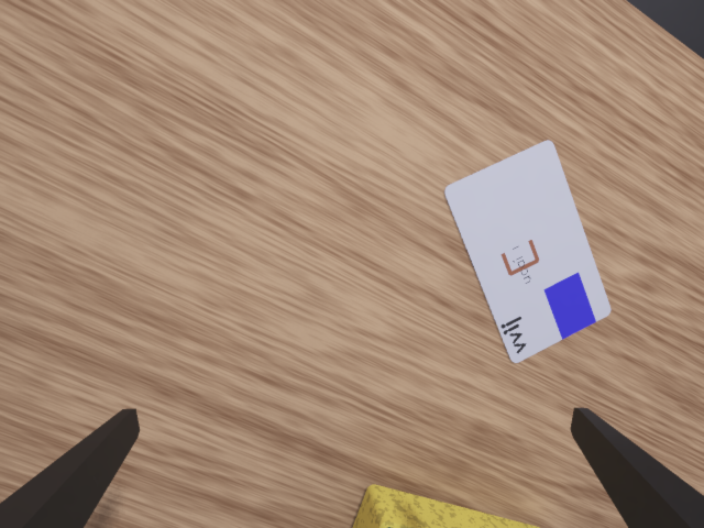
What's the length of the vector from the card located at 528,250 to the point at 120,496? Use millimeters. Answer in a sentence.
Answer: The 3D distance between the card located at 528,250 and the point at 120,496 comes to 197 mm.
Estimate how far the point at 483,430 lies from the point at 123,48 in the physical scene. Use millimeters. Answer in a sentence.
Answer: A string stretched from the point at 123,48 to the point at 483,430 would measure 213 mm.
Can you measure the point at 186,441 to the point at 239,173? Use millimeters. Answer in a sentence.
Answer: In the real scene, the point at 186,441 and the point at 239,173 are separated by 109 mm, point to point.
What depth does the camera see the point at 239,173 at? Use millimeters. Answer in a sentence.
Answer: Looking through the camera, the point at 239,173 is about 166 mm away.
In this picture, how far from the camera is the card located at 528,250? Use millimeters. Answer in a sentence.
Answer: Judging by eye, the card located at 528,250 is 189 mm from the camera.
